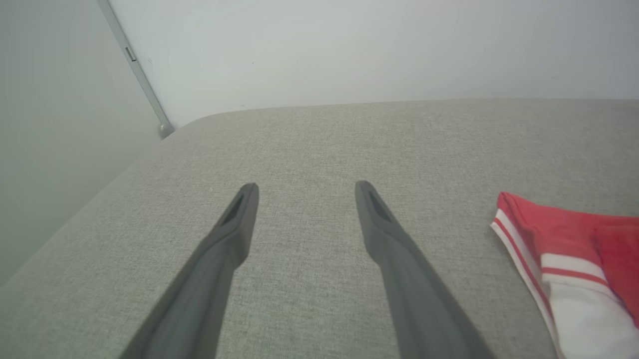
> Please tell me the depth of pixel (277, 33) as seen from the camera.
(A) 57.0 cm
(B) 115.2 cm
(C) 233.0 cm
(A)
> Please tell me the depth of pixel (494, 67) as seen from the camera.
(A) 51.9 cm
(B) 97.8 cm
(A)
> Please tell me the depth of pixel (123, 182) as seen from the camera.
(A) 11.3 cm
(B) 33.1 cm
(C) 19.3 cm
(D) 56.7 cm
(B)
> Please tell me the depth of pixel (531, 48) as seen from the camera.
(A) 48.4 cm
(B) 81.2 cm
(A)
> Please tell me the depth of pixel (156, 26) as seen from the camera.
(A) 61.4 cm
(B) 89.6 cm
(A)
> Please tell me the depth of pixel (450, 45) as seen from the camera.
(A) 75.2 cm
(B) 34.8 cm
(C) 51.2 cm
(C)
